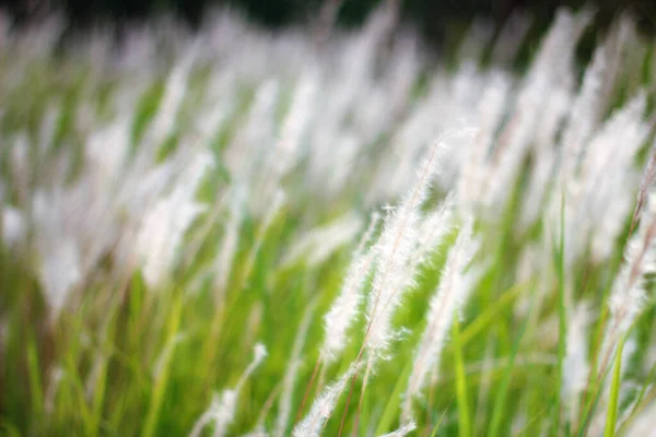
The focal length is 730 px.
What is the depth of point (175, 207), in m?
0.713
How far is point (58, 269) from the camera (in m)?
0.733
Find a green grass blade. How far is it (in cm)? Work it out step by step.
Location: (560, 316)
Opposite edges: (558, 434), (564, 196)
Span in pixels = sqrt((564 - 558)^2 + (434 - 196)^2) = 238 px
True span ≈ 18.5 cm
Depth = focal length * true span / span in pixels = 730 * 18.5 / 238 = 56.7 cm
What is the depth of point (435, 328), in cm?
51.5
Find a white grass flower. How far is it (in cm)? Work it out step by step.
Location: (443, 311)
Opposite edges: (406, 416), (471, 224)
Span in pixels = sqrt((471 - 406)^2 + (416 - 224)^2) = 203 px
True span ≈ 14.4 cm
Depth = focal length * true span / span in pixels = 730 * 14.4 / 203 = 51.8 cm
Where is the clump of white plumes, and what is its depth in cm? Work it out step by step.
Location: (397, 258)
Opposite edges: (371, 358), (445, 133)
Span in pixels = sqrt((445 - 371)^2 + (358 - 133)^2) = 237 px
True span ≈ 14.7 cm
Depth = focal length * true span / span in pixels = 730 * 14.7 / 237 = 45.3 cm
